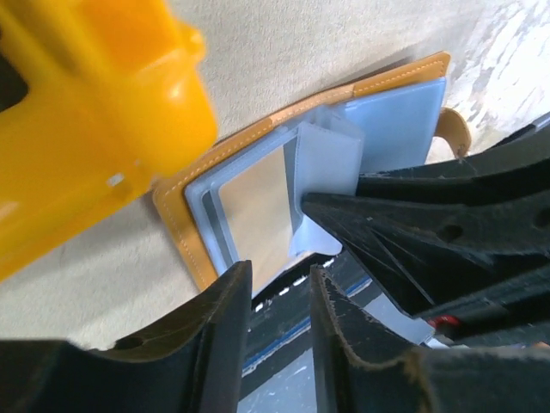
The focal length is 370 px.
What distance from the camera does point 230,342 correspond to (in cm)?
9.7

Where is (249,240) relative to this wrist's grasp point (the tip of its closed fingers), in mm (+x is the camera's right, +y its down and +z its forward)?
(-14, -9, 36)

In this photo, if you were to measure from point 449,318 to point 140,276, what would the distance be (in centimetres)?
13.8

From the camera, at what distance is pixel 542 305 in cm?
11.8

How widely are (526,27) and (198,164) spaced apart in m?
0.267

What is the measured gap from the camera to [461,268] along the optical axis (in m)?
0.144

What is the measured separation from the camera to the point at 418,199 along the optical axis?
16.6cm

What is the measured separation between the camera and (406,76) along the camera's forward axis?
183 millimetres

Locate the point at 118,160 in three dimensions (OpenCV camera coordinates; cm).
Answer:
(-3.4, -1.0, 8.2)

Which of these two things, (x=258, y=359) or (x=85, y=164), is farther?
(x=258, y=359)

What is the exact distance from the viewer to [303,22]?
14.0cm

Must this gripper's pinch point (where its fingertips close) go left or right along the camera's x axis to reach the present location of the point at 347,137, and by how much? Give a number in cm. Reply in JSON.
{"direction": "right", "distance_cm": 3.1}

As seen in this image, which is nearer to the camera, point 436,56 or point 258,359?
point 436,56

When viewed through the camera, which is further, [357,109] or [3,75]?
[357,109]

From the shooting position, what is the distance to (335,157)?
172 mm

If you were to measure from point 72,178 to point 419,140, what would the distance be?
18.5 centimetres

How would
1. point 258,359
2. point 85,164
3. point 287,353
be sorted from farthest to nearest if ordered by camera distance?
point 287,353, point 258,359, point 85,164

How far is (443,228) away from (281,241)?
90mm

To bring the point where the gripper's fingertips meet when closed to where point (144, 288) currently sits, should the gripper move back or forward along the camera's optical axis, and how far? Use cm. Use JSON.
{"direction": "forward", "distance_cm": 2.3}

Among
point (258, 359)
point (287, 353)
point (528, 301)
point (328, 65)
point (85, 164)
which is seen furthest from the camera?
point (287, 353)

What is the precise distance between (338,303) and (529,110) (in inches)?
15.42

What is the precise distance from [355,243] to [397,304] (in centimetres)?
3.6

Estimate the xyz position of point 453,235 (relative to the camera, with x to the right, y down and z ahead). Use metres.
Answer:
(0.067, 0.011, 0.133)

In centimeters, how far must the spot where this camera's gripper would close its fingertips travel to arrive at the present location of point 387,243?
5.3

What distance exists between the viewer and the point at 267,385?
318mm

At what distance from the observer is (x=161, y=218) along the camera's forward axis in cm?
15.3

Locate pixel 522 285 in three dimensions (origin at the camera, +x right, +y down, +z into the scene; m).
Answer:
(0.081, 0.026, 0.115)
